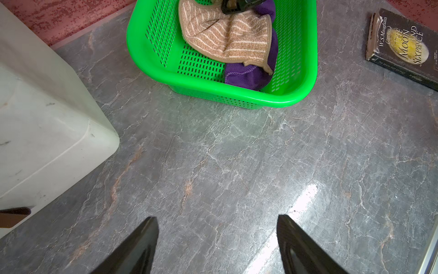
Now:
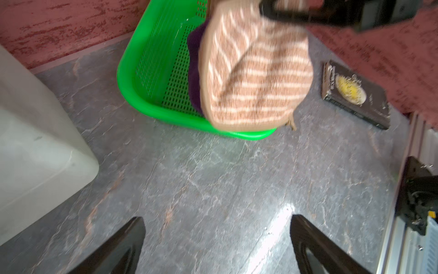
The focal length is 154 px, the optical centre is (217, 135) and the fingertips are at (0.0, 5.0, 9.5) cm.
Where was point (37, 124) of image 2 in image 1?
[50, 90]
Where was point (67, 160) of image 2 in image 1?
[86, 130]
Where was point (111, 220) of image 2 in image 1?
[134, 191]
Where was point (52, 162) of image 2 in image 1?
[71, 130]
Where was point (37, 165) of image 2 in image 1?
[55, 132]
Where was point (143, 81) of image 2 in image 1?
[155, 49]
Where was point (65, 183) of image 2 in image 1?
[88, 153]
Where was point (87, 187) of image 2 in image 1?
[110, 159]
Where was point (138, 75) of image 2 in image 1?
[149, 40]
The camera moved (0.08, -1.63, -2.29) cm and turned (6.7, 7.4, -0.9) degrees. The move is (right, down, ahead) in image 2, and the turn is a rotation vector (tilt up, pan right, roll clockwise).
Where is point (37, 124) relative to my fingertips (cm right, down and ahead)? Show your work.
Same point in image 1: (50, 90)
Lens distortion: small
With the camera's turn undone = (50, 90) rotated by (-6.7, -7.4, 0.9) degrees = (7, 100)
Disparity in x = 7 − 37 = -30 px
Pixels from centre = 7 − 217 = -210 px
Depth = (focal length × move right − pixels from centre × move ahead) ÷ disparity = (154 × 0.08 − (-210) × (-2.29)) ÷ (-30) = (12.32 − 480.9) ÷ (-30) = -468.58 ÷ (-30) = 15.6 cm
Right of the camera ≈ -18.4 cm
Down from the camera ≈ -1.1 cm
From the fingertips = (right, down, depth) − fingertips = (-18.4, -1.1, 15.6) − (0.0, 5.0, 9.5) = (-18.4, -6.1, 6.1) cm
Between the fingers? no
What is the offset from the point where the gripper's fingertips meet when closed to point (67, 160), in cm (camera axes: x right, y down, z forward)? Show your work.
Same point in image 1: (86, 130)
Lens distortion: small
With the camera's turn undone = (86, 130) rotated by (-6.7, -7.4, 0.9) degrees = (47, 146)
Disparity in x = 47 − 67 = -20 px
Pixels from centre = 47 − 217 = -170 px
Depth = (focal length × move right − pixels from centre × move ahead) ÷ disparity = (154 × 0.08 − (-170) × (-2.29)) ÷ (-20) = (12.32 − 389.3) ÷ (-20) = -376.98 ÷ (-20) = 18.8 cm
Right of the camera ≈ -18.4 cm
Down from the camera ≈ 2.9 cm
From the fingertips = (right, down, depth) − fingertips = (-18.4, 2.9, 18.8) − (0.0, 5.0, 9.5) = (-18.4, -2.1, 9.3) cm
Between the fingers? no
